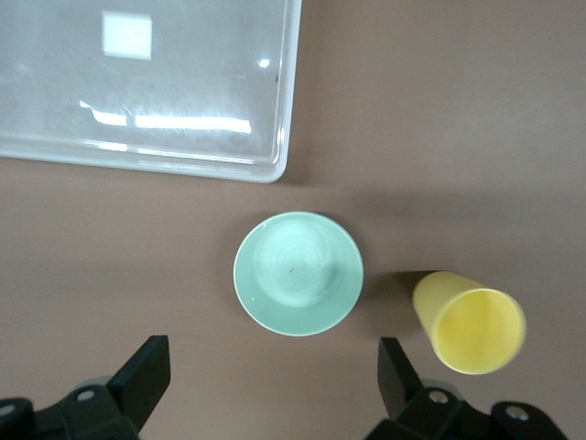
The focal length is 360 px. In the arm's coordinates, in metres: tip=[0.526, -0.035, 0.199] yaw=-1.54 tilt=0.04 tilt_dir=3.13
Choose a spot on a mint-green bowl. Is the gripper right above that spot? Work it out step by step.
Mint-green bowl: at (298, 265)
Spot straight below the gripper: (286, 257)
Gap right in the picture ≈ 0.012 m
Gap up in the picture ≈ -0.009 m
Picture right, in the arm's axes = (cos(yaw), sin(yaw)) = (cos(-1.54), sin(-1.54)) = (0.031, -1.000)
Picture up, in the arm's axes = (-sin(yaw), cos(yaw)) = (1.000, 0.031)
Move = gap right × picture right + gap up × picture up = 0.012 × (0.031, -1.000) + (-0.009) × (1.000, 0.031) = (-0.009, -0.012) m
Target = tip + move = (0.526, -0.035) + (-0.009, -0.012) = (0.517, -0.047) m
Length of the move = √((-0.009)² + (-0.012)²) = 0.015 m
Lined up (within 0.02 m)? 0.015 < 0.02, so yes
